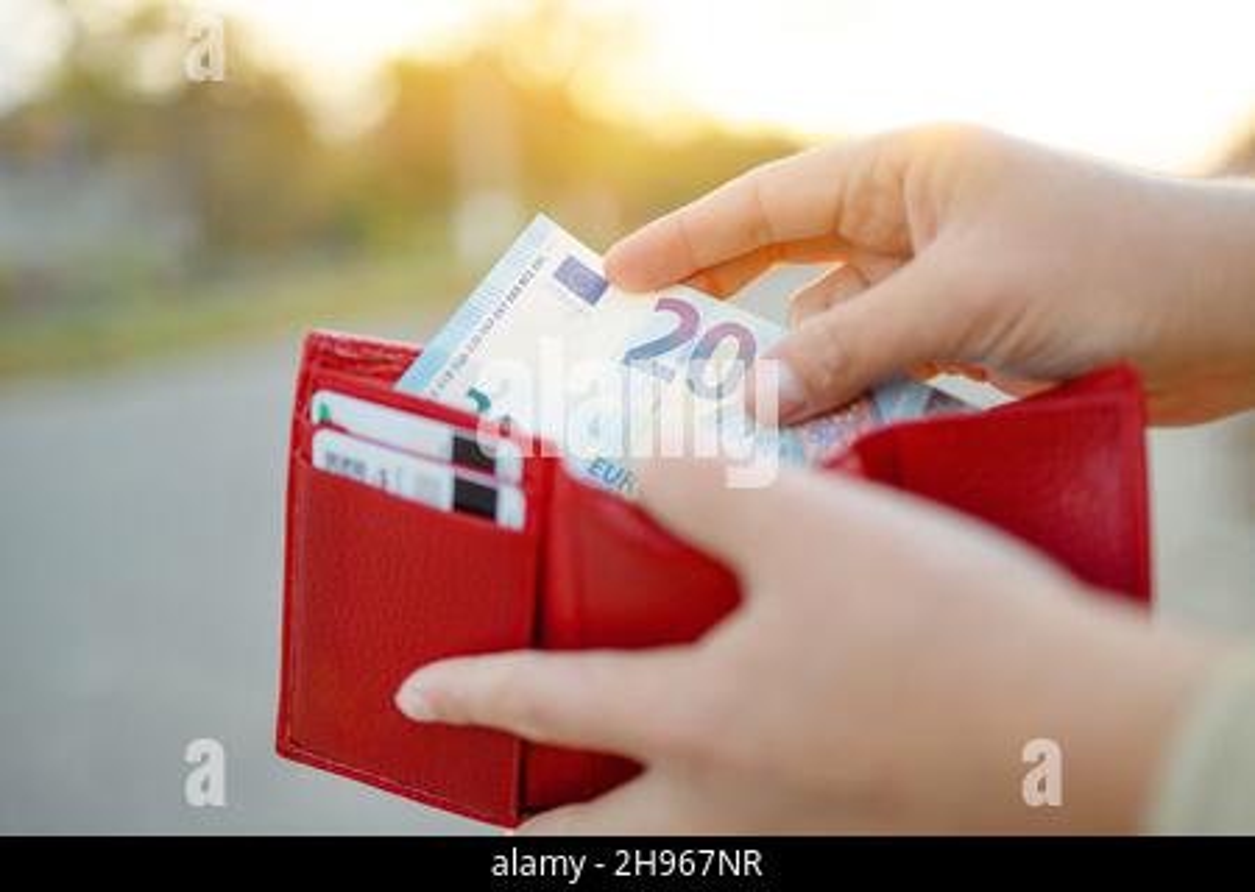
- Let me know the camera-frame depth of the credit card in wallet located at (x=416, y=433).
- 43.9 cm
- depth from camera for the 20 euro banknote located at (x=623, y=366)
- 49.9 cm
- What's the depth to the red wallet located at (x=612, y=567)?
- 41.8 cm
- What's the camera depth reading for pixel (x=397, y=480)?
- 44.6 cm
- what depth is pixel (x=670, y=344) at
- 51.1 cm
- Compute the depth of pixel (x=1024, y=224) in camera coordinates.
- 45.9 cm
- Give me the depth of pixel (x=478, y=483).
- 43.5 cm
